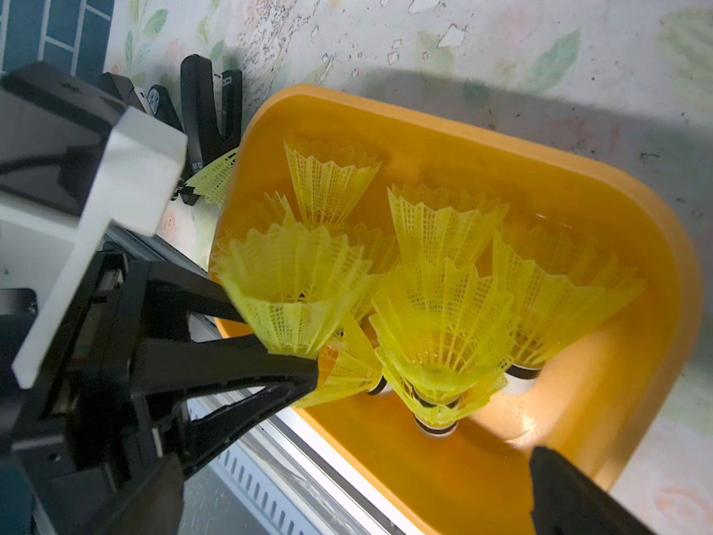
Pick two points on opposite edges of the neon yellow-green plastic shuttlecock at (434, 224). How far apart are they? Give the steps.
Real span ≈ 4.8 cm
Edge pixels: (394, 223), (495, 228)
Apparent span = √((495 − 394)² + (228 − 223)²) = 101 px
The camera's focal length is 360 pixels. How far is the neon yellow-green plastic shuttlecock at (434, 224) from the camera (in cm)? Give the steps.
Depth = focal length × real span ÷ apparent span = 360 × 4.8 ÷ 101 = 17.1 cm
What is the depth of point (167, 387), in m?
0.13
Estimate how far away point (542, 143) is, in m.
0.20
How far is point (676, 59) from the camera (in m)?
0.17
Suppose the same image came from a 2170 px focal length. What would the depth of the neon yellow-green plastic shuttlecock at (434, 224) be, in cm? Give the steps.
Depth = focal length × real span ÷ apparent span = 2170 × 4.8 ÷ 101 = 103.1 cm
